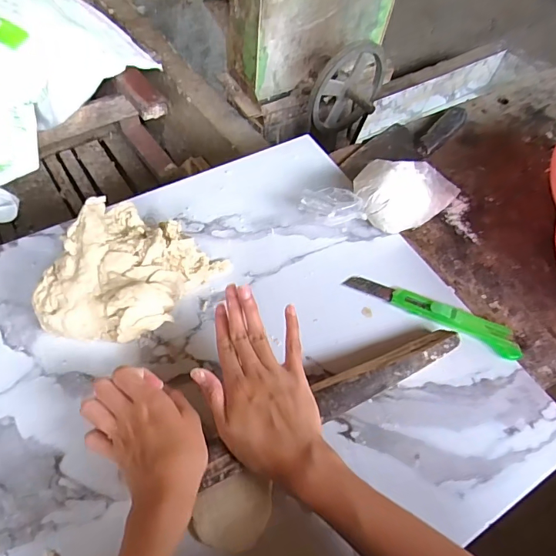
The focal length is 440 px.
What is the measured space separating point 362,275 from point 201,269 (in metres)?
0.18

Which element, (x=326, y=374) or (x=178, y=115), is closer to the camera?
(x=326, y=374)

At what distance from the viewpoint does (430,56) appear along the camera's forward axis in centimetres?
239.9

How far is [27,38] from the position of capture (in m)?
0.77

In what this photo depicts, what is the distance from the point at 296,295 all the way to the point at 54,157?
2.932ft

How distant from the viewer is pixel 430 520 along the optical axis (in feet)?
1.24

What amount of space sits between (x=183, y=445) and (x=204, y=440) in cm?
2.2

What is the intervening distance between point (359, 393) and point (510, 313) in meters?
0.24

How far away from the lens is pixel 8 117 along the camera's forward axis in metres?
0.79

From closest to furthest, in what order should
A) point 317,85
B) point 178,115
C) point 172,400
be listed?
point 172,400 → point 317,85 → point 178,115

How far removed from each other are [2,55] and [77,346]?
0.61m

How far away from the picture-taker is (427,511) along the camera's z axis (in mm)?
382

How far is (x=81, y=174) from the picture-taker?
1079 millimetres

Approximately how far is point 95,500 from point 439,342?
0.34 metres

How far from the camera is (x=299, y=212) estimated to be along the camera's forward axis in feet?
1.80

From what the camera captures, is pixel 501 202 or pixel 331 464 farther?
pixel 501 202

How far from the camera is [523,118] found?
0.72 meters

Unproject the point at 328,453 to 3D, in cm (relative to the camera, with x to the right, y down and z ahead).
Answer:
(4.0, 13.8, 34.4)

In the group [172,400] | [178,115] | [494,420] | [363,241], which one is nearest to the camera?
[172,400]

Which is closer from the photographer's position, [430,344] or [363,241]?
[430,344]

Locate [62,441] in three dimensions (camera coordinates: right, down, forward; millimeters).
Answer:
(-193, 146, 391)

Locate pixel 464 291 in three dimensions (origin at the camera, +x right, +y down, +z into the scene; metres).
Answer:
(0.223, 0.016, 0.523)

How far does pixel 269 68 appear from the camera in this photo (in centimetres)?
89.2
